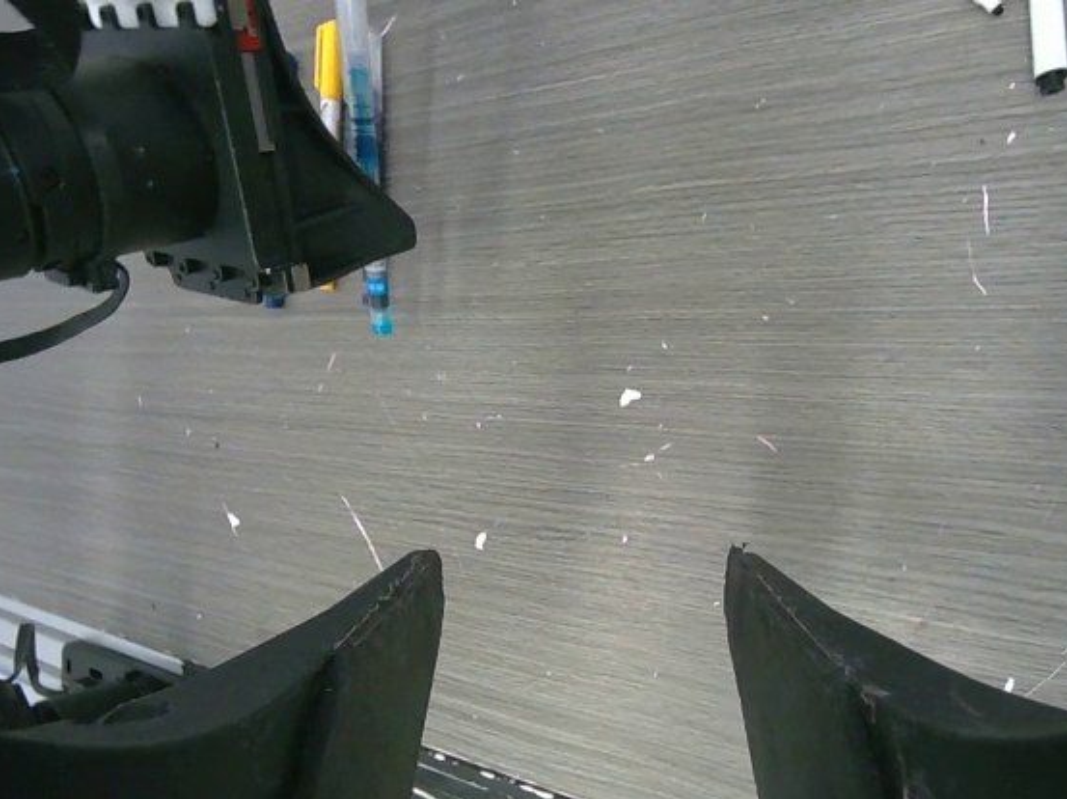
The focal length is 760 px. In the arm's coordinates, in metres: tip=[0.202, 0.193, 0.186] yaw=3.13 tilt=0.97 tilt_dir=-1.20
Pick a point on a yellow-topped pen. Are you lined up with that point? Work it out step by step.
Yellow-topped pen: at (330, 85)
Spot straight below the gripper: (795, 515)
Gap right in the image ≈ -0.240 m
Gap up in the image ≈ 0.222 m
Image right, in the arm's axes = (cos(yaw), sin(yaw)) = (cos(3.13), sin(3.13)) = (-1.000, 0.012)
Image up, in the arm's axes = (-sin(yaw), cos(yaw)) = (-0.012, -1.000)
Move = gap right × image right + gap up × image up = -0.240 × (-1.000, 0.012) + 0.222 × (-0.012, -1.000) = (0.237, -0.225) m
Target = tip + move = (0.202, 0.193) + (0.237, -0.225) = (0.439, -0.032) m
Distance to move = √(0.237² + (-0.225)²) = 0.327 m
Lined up (within 0.02 m)? 0.327 ≥ 0.02, so no
